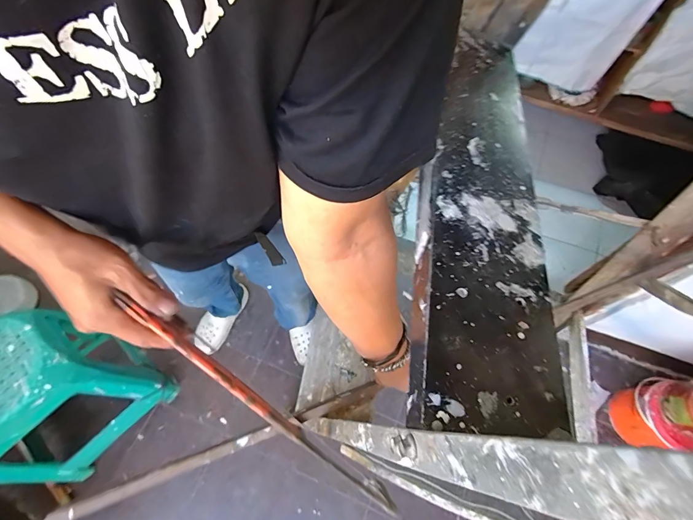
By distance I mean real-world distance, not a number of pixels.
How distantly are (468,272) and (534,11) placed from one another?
257 millimetres

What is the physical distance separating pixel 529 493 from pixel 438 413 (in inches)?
2.98

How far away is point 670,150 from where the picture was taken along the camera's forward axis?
1500mm

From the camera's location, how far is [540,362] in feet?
0.63

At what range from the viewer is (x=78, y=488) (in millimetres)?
1060

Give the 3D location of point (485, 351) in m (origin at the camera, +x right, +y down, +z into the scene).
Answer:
(0.075, 0.050, 0.192)

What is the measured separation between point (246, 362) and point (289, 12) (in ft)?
3.96

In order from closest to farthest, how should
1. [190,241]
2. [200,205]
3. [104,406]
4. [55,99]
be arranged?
[55,99] < [200,205] < [190,241] < [104,406]

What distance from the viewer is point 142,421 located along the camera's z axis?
1.11 m

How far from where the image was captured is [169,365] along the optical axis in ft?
3.85

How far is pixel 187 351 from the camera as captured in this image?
329 millimetres

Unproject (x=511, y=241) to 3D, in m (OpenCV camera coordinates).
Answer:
(0.106, -0.012, 0.229)

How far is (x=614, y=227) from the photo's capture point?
654 mm

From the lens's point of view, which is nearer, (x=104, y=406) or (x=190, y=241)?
(x=190, y=241)

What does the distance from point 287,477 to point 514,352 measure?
109.9 centimetres

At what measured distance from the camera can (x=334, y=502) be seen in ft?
3.45

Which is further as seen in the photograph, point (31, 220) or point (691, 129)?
point (691, 129)

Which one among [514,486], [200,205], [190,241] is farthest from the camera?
[190,241]

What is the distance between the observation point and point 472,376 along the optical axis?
0.18 metres

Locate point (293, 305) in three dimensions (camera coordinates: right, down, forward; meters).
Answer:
(-0.121, 0.104, 0.808)

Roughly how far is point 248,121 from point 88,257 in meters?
0.21

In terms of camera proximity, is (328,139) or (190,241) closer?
(328,139)

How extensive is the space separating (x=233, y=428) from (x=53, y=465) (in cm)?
45.2
